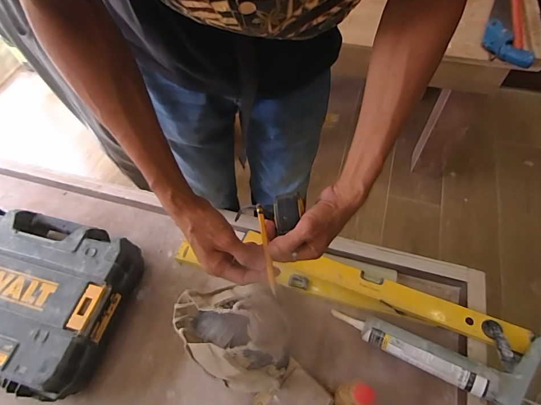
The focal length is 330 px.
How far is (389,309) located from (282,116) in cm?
46.0

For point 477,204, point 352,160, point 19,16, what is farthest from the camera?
point 477,204

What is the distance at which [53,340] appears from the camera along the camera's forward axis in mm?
602

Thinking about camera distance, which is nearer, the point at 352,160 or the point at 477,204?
the point at 352,160

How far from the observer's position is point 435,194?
1282 millimetres

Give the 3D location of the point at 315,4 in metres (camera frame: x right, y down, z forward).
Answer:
(0.038, -0.164, 0.278)

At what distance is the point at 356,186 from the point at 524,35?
833 mm

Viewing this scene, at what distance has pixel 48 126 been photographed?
5.778ft

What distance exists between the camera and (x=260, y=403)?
63.0 cm

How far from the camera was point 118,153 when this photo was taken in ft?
3.332

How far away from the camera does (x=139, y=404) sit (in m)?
0.629

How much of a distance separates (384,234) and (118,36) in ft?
3.560

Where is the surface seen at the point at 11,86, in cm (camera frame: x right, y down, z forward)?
(-134.7, -60.2, 173.7)

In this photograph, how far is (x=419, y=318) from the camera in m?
0.676

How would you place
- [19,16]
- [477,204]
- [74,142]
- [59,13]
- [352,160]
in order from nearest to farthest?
[59,13]
[352,160]
[19,16]
[477,204]
[74,142]

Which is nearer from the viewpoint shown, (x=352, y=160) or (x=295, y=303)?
(x=352, y=160)

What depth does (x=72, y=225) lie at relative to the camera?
78.2cm

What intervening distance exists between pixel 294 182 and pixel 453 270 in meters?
0.402

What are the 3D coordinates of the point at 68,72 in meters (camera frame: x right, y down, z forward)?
(-0.197, -0.127, 0.328)

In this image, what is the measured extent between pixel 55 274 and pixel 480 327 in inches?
33.52

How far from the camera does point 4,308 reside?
25.37 inches

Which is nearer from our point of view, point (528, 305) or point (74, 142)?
point (528, 305)

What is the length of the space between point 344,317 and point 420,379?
0.612 ft
